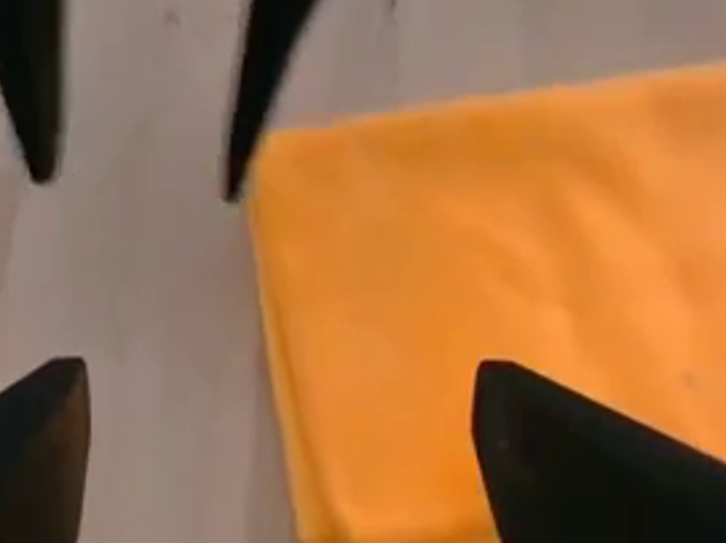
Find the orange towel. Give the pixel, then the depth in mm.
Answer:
(622, 279), 296 mm

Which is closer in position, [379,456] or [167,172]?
[379,456]

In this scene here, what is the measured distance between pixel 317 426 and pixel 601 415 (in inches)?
7.30

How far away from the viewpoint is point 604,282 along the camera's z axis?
29.6 cm

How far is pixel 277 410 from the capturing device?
0.919 feet

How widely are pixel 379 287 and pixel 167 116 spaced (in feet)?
0.349

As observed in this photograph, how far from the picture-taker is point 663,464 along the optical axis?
84mm

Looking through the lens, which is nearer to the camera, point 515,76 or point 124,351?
point 124,351

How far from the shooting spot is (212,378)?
287mm

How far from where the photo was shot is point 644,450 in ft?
0.285

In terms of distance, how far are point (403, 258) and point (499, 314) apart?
0.036m

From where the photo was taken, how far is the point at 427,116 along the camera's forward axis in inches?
12.32

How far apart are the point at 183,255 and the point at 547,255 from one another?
0.123 m

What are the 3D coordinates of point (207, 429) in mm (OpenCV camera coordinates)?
(-51, 51, 281)

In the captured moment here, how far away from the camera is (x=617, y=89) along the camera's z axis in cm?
31.4

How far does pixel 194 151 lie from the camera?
320 millimetres

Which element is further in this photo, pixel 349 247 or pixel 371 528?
pixel 349 247

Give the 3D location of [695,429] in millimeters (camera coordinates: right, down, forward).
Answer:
(95, 46, 273)
